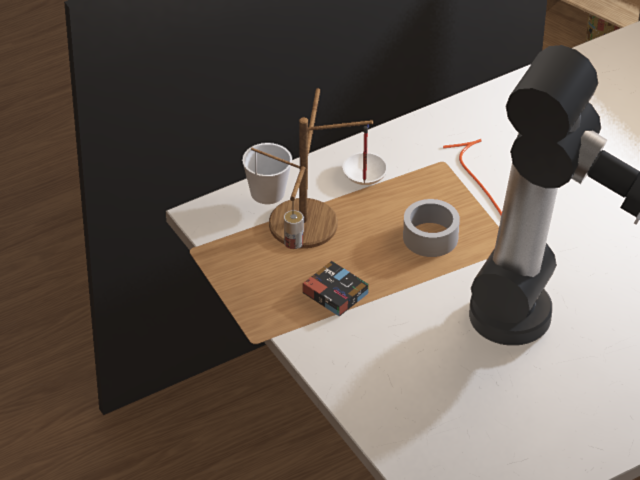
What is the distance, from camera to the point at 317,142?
4824 mm

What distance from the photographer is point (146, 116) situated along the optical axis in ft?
14.790

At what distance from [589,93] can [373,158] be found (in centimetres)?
72.0

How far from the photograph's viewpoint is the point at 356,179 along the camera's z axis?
4.260 m

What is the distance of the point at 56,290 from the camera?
526.4 centimetres

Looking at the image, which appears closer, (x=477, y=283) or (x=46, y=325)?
(x=477, y=283)

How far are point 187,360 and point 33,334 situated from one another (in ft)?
1.226

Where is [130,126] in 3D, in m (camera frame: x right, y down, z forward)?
(-0.364, -0.218, 4.501)

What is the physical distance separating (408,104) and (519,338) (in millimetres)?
1062

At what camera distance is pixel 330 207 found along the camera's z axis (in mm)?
4193

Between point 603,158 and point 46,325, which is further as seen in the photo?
point 46,325

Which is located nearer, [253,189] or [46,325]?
[253,189]

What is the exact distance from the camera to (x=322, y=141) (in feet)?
15.849

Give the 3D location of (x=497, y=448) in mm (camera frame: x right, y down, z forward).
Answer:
(288, 338, 3807)

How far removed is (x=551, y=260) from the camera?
394.6 centimetres

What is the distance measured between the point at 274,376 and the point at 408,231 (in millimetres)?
1051

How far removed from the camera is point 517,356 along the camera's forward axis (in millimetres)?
3953
